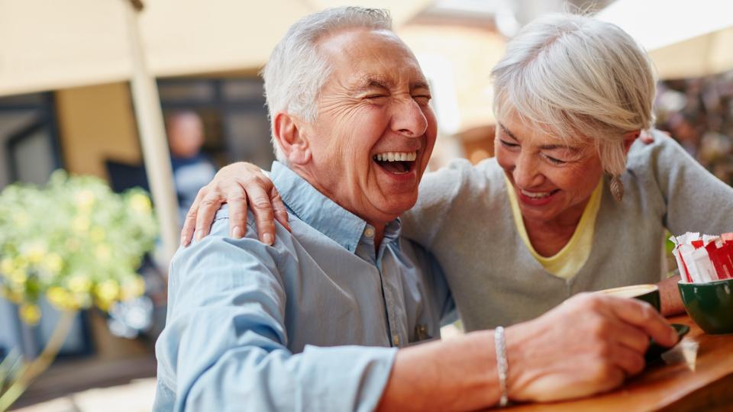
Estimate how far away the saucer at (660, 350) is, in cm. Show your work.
Opposite edges: (645, 362), (686, 325)
Real size ≈ 8.7 cm
Size in pixels = sqrt((686 - 645)^2 + (362 - 325)^2) = 55 px
Focal length ≈ 660 px
Depth = focal length * real size / size in pixels = 660 * 8.7 / 55 = 104.4 cm
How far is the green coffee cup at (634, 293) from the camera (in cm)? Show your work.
Opposite edges: (600, 290), (661, 310)
Real size ≈ 10.5 cm
Size in pixels = sqrt((661 - 600)^2 + (310 - 290)^2) = 64 px
Depth = focal length * real size / size in pixels = 660 * 10.5 / 64 = 108.3 cm
